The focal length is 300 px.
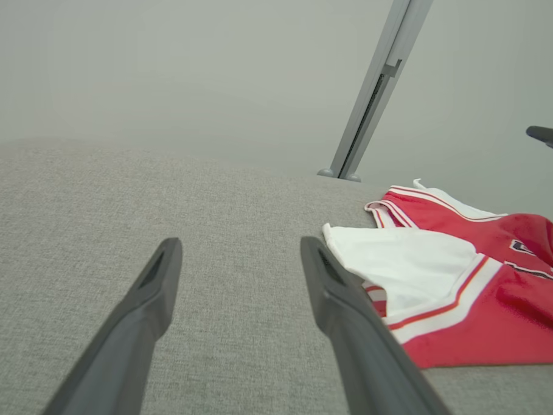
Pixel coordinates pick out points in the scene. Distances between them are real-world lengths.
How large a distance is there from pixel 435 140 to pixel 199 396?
747mm

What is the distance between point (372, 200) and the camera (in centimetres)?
38.0

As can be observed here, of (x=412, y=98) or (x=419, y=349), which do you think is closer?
(x=419, y=349)

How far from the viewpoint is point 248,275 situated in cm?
21.5

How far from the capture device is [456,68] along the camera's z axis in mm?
641

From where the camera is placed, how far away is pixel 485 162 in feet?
2.48

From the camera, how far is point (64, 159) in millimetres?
311

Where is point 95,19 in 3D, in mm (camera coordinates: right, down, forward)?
(-342, -359, 541)

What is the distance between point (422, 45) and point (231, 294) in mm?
642

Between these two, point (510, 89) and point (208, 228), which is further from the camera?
point (510, 89)

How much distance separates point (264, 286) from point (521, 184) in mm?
864

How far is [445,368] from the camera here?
7.64 inches

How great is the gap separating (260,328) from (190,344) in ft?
0.14

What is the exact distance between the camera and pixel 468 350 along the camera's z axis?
198 millimetres

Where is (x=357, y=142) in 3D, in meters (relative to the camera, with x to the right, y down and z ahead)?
(0.187, -0.151, 0.721)

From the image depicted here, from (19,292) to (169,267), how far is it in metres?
0.15

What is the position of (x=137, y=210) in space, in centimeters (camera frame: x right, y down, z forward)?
(-12.3, 0.3, 25.3)

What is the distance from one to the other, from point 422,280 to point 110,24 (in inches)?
26.33

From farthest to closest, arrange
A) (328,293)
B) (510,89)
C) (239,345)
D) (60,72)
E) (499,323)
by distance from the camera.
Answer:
(510,89) > (60,72) > (499,323) > (239,345) > (328,293)

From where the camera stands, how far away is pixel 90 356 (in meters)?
0.06

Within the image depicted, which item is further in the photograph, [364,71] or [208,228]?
[364,71]

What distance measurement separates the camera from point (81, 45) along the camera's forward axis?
0.56 m

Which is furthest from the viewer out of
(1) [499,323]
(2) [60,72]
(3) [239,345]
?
(2) [60,72]
